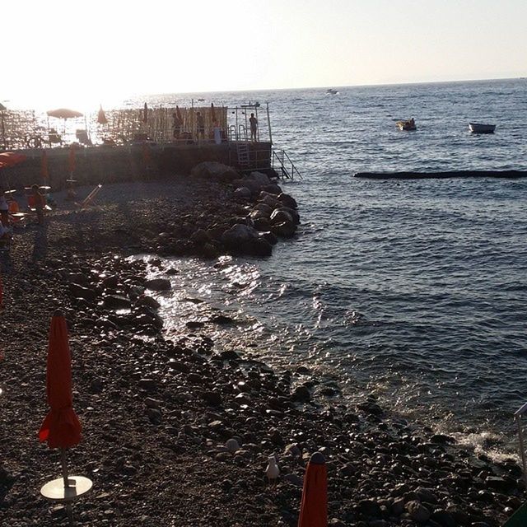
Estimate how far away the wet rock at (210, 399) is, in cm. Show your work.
Opposite edges: (202, 398), (221, 398)
Real size: about 35.8 cm
Apparent size = 221 - 202 = 19 px
Focal length: about 700 px
Depth = focal length * real size / apparent size = 700 * 35.8 / 19 = 1318.9 cm
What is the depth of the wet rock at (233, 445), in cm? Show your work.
Opposite edges: (232, 438), (232, 453)
Real size: about 23.6 cm
Apparent size = 453 - 438 = 15 px
Depth = focal length * real size / apparent size = 700 * 23.6 / 15 = 1101.3 cm
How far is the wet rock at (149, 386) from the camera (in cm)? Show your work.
Opposite edges: (138, 384), (157, 386)
Real size: about 36.2 cm
Apparent size = sqrt((157 - 138)^2 + (386 - 384)^2) = 19 px
Depth = focal length * real size / apparent size = 700 * 36.2 / 19 = 1333.7 cm
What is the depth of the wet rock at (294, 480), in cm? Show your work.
Opposite edges: (283, 477), (303, 481)
Real size: about 29.4 cm
Apparent size = sqrt((303 - 283)^2 + (481 - 477)^2) = 20 px
Depth = focal length * real size / apparent size = 700 * 29.4 / 20 = 1029.0 cm
